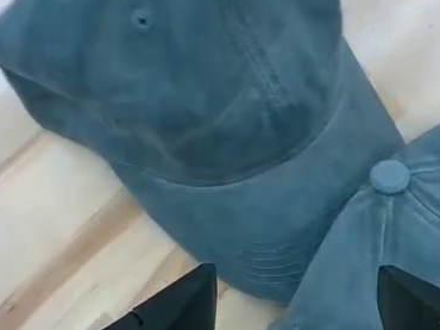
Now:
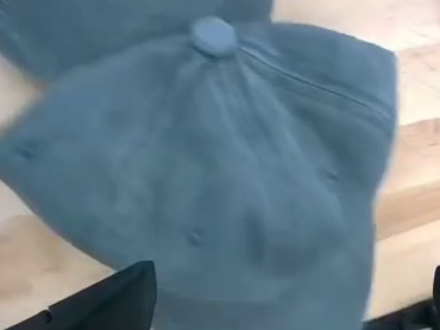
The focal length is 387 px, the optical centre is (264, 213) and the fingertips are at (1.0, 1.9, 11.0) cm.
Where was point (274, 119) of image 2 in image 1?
out of view
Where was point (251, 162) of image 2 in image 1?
out of view
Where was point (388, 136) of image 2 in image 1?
out of view
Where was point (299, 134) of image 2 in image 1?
out of view
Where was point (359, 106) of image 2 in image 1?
out of view
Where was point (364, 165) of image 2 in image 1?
out of view
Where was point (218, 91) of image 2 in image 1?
[418, 214]
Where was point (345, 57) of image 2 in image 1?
out of view
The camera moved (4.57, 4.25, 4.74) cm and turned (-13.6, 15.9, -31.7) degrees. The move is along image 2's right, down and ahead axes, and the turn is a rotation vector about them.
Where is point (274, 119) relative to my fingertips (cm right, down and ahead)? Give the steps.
In image 1: out of view, so can't triangulate
Estimated depth ≈ 19.9 cm
Right of the camera = (x - centre x) × depth / focal length = (274 - 264) × 19.9 / 387 = 0.5 cm
Down from the camera = (y - centre y) × depth / focal length = (119 - 213) × 19.9 / 387 = -4.8 cm
Offset = (right, down, depth) - fingertips = (0.5, -4.8, 19.9) - (1.0, 1.9, 11.0) = (-0.5, -6.7, 8.9) cm
If I closed now, would that point be between the fingertips? no
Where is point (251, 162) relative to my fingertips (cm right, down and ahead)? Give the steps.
In image 1: out of view, so can't triangulate
Estimated depth ≈ 20.0 cm
Right of the camera = (x - centre x) × depth / focal length = (251 - 264) × 20.0 / 387 = -0.7 cm
Down from the camera = (y - centre y) × depth / focal length = (162 - 213) × 20.0 / 387 = -2.6 cm
Offset = (right, down, depth) - fingertips = (-0.7, -2.6, 20.0) - (1.0, 1.9, 11.0) = (-1.7, -4.5, 9.0) cm
If I closed now, would that point be between the fingertips? no
